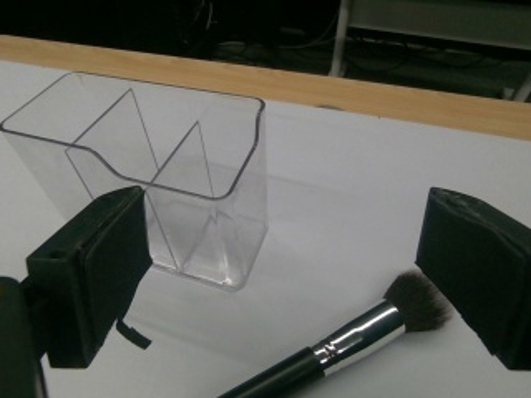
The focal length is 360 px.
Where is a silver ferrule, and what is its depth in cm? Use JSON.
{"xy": [369, 332], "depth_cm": 18.7}
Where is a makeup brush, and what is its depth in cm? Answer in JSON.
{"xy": [412, 309], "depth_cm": 19.0}
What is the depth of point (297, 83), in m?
0.429
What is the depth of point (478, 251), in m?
0.078
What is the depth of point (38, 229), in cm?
26.8
